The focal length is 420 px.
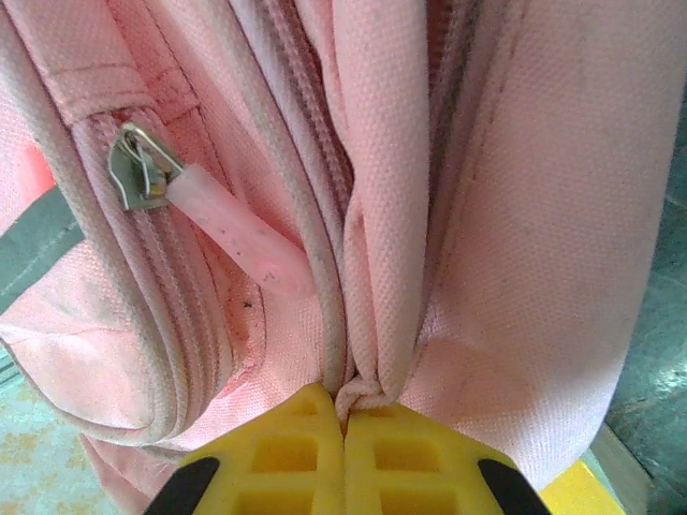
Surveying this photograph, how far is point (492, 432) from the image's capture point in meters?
0.086

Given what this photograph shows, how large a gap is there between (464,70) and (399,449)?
0.209 feet

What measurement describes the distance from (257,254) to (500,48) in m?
0.056

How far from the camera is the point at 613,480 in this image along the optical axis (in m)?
0.123

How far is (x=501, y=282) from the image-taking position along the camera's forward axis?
0.077 m

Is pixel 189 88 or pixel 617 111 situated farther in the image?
pixel 189 88

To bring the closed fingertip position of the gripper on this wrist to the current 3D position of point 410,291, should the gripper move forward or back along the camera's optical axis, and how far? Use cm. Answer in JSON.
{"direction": "back", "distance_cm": 2.2}

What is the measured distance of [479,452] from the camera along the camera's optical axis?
0.065 metres

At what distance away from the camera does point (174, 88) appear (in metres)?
0.083

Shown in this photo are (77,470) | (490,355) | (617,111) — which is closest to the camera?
(617,111)

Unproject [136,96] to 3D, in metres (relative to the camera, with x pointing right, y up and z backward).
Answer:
(-0.039, 0.029, -0.077)

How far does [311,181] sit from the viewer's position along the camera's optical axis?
0.077 meters

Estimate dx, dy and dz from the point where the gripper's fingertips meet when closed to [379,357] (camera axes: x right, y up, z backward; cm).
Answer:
(0.5, 1.6, 1.6)

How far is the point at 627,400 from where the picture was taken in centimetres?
10.7

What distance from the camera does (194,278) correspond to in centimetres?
8.9

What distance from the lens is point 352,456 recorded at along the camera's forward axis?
6.4 centimetres

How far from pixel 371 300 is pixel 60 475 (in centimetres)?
81.3

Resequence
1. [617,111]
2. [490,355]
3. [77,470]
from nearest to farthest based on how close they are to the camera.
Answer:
[617,111], [490,355], [77,470]

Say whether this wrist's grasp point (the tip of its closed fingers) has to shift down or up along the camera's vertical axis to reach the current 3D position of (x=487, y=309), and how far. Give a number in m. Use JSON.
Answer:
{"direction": "up", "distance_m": 0.025}

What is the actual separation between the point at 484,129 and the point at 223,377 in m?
0.081

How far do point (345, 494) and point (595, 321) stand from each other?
5.2 cm

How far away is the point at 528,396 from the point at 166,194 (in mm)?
80

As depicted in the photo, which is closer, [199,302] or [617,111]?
[617,111]

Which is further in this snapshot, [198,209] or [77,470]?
[77,470]

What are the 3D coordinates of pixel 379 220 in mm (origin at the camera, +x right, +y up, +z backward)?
(5, 5, -66)

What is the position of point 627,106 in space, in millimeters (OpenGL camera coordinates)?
(41, 22, -61)

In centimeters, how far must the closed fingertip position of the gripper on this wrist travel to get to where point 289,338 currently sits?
2.1
